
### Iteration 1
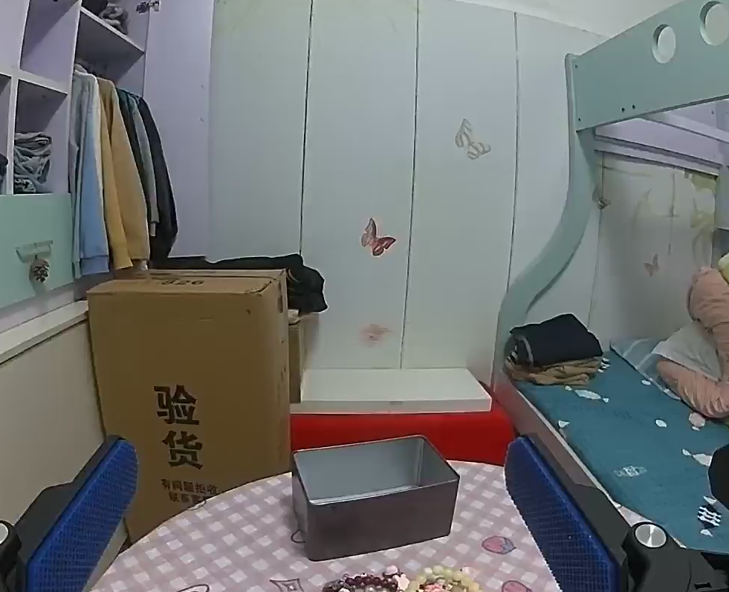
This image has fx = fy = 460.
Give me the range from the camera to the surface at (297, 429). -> approx. 1.41 m
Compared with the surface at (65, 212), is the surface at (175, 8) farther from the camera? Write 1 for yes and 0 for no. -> 1

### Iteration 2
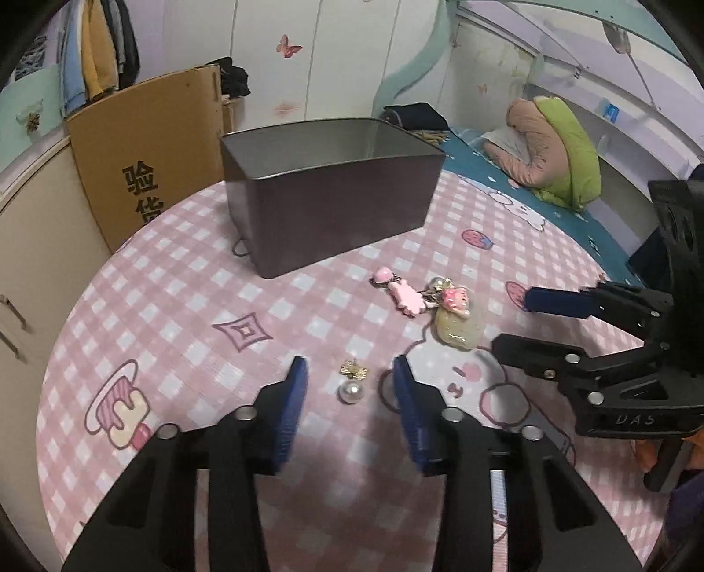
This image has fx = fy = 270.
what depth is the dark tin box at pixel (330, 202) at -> approx. 0.15 m
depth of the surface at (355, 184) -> approx. 0.15 m
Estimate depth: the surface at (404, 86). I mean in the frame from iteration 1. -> approx. 1.59 m

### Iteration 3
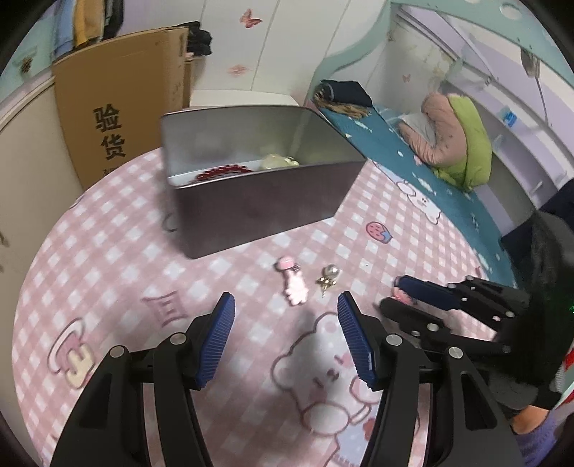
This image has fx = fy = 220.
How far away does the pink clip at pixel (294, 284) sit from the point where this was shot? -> approx. 0.15 m
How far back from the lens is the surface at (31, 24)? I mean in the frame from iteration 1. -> approx. 0.89 m
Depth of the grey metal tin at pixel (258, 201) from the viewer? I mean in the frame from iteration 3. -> approx. 0.13 m
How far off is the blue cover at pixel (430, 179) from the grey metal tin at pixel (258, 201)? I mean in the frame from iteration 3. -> approx. 1.28 m
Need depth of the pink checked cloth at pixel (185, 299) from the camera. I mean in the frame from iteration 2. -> approx. 0.15 m
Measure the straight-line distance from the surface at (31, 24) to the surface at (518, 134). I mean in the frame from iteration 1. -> approx. 1.72 m
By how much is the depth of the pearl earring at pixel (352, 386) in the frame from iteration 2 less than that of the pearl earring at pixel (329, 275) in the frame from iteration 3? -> 0.04 m
